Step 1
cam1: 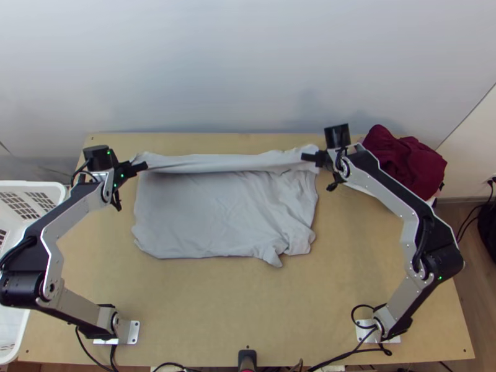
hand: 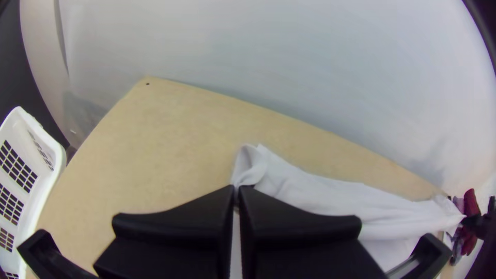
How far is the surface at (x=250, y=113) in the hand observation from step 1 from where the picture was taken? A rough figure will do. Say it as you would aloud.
thirty centimetres
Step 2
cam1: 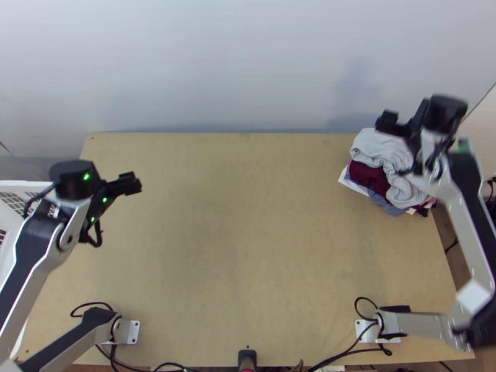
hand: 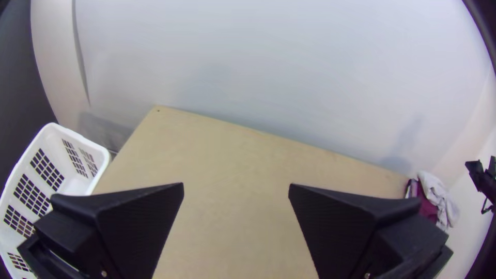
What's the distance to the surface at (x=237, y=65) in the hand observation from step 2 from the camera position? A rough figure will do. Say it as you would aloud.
forty-three centimetres
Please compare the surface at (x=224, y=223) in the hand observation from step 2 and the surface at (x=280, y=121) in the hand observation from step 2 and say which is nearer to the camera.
the surface at (x=224, y=223) in the hand observation from step 2
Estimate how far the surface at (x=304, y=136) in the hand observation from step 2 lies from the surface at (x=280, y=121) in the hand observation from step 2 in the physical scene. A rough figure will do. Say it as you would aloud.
ten centimetres
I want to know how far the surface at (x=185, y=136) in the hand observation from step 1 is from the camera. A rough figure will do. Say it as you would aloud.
twenty-five centimetres
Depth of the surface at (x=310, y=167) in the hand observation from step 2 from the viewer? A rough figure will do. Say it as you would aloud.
forty-seven centimetres
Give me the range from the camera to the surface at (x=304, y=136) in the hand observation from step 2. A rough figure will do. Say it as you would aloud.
fifty-five centimetres
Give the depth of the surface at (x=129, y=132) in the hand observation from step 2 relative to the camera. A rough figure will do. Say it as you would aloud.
sixty-six centimetres
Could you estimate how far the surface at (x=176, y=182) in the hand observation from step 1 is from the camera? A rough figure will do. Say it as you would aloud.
twenty centimetres
